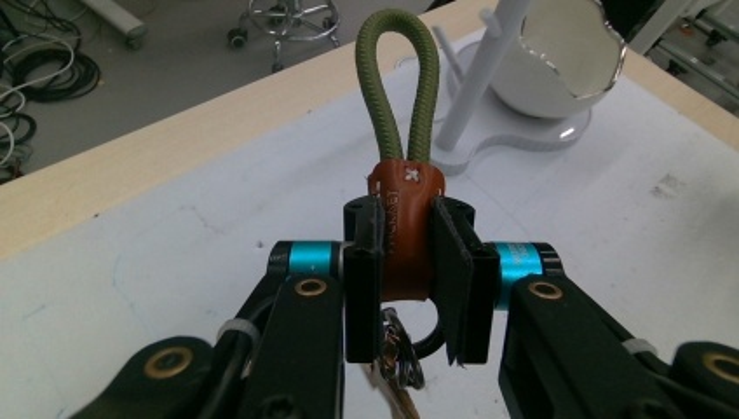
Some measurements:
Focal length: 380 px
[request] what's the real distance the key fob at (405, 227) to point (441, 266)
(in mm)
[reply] The distance of the key fob at (405, 227) from point (441, 266) is about 14 mm.
